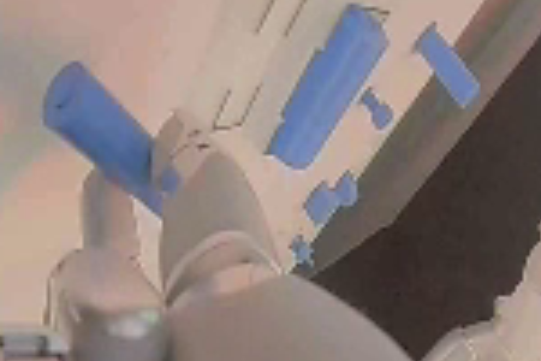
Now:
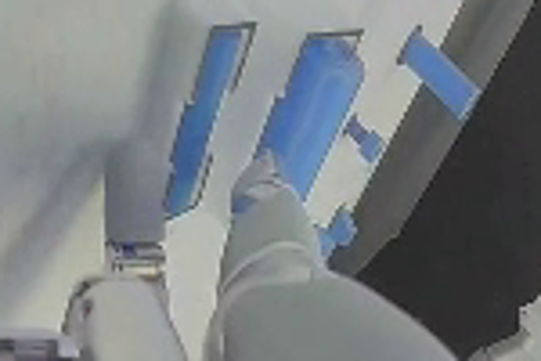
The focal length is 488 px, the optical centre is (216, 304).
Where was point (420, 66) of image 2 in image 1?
[432, 58]
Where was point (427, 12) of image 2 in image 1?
[443, 12]
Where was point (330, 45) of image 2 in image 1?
[364, 17]
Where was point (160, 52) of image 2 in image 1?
out of view
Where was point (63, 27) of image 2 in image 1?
out of view
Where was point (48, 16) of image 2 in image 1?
out of view
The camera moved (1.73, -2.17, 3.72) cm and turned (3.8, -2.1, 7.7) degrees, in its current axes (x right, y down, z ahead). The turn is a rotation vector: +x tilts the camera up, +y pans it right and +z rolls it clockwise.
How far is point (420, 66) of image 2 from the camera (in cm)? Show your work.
Same point in image 1: (432, 58)
Lens distortion: too large to triangulate
Depth ≈ 22.9 cm
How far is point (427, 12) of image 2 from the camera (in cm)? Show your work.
Same point in image 1: (443, 12)
Lens distortion: too large to triangulate
Depth ≈ 24.3 cm
